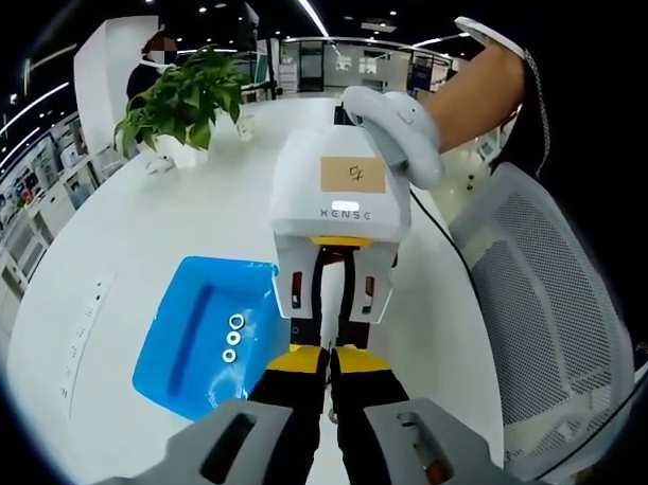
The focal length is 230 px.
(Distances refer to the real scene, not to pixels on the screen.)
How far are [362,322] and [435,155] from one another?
121 mm

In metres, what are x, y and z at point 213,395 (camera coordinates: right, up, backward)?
(-0.110, -0.150, -0.163)

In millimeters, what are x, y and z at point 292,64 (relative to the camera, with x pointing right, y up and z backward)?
(-833, 4601, -4376)

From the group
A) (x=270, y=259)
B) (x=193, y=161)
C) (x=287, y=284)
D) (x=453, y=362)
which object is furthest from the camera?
(x=193, y=161)

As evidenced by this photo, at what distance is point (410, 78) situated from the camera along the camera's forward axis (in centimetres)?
411.8

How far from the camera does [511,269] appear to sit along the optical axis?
0.778 feet

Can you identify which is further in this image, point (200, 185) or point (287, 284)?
point (200, 185)

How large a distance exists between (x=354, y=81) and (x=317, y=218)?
19.799 feet

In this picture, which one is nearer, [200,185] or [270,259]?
[270,259]

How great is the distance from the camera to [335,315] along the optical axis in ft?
0.79

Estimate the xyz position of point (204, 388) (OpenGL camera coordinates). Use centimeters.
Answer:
(-12.2, -14.7, -16.8)

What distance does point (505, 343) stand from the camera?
20.3 cm

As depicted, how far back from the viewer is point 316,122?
2.705ft

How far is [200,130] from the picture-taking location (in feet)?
1.42

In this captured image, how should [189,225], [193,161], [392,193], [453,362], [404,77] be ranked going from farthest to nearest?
1. [404,77]
2. [193,161]
3. [189,225]
4. [453,362]
5. [392,193]

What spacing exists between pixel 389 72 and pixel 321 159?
19.715 ft

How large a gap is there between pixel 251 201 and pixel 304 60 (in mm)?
6003

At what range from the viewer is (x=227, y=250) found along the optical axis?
311 mm

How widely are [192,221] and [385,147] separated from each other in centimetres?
38.2

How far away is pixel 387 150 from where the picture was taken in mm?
90

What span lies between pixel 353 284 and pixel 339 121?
4.25 inches

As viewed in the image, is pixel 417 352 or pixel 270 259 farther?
pixel 270 259

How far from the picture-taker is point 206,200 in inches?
16.15
